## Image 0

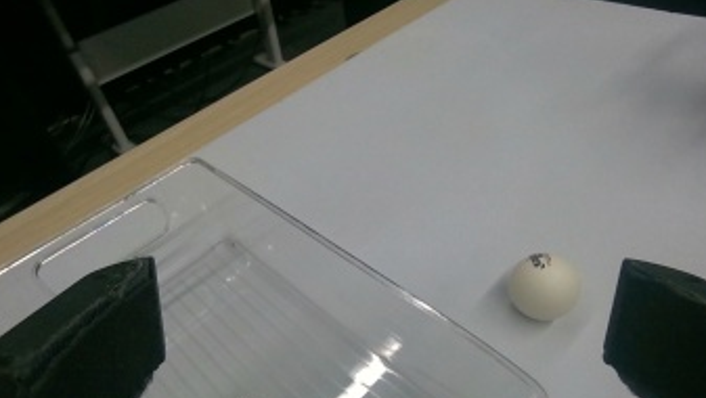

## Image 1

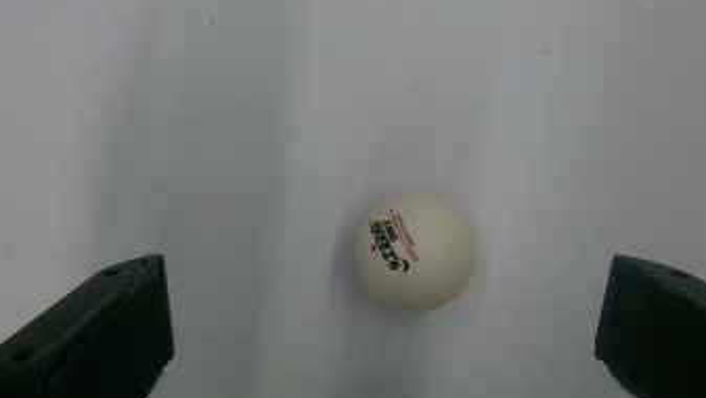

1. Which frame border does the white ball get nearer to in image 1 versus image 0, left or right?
left
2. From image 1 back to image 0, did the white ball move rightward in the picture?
yes
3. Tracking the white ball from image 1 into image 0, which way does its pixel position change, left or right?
right
